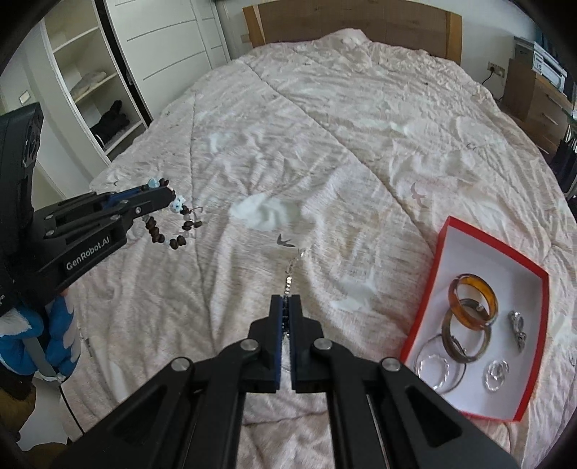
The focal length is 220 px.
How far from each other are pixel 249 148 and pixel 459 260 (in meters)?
0.402

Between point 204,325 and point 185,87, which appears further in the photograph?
point 185,87

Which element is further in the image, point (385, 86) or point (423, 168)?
point (385, 86)

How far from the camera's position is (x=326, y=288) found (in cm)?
23.1

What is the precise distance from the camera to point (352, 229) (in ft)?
0.860

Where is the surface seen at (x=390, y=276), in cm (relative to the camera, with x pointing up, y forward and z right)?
(-3.7, 22.4, 11.6)

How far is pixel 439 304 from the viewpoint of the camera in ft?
0.650

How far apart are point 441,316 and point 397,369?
189 millimetres

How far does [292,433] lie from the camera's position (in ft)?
0.488

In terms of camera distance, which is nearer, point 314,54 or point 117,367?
point 117,367

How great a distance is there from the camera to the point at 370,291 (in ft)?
0.722

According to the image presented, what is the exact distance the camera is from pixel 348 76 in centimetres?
61.8

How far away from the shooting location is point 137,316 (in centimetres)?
26.2

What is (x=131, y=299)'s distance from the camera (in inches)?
10.71

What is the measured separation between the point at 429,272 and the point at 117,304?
442mm

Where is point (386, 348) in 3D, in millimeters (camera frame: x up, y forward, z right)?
(-105, 187, 101)

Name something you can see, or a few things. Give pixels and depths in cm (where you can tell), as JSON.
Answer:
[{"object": "thin silver chain", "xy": [289, 281]}, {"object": "red box", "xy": [438, 260], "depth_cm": 19.6}, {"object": "open wardrobe", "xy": [90, 83]}]

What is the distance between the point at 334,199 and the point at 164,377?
0.279 metres
